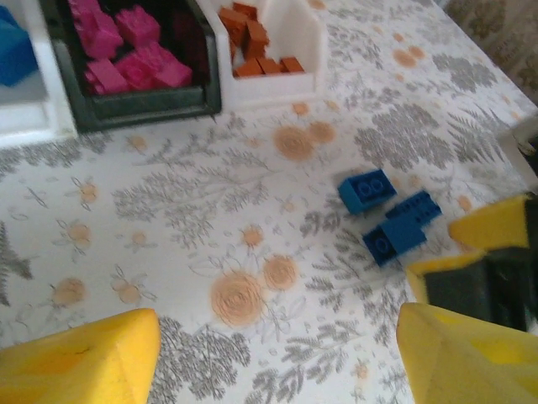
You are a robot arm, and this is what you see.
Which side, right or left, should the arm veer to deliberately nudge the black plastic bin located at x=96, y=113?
Left.
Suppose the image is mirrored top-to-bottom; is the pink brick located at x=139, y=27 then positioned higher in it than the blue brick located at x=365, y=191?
No.
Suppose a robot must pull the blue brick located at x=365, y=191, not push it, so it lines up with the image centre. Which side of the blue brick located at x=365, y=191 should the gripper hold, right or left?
Left.
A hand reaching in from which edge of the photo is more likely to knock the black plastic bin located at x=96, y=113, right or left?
Left.
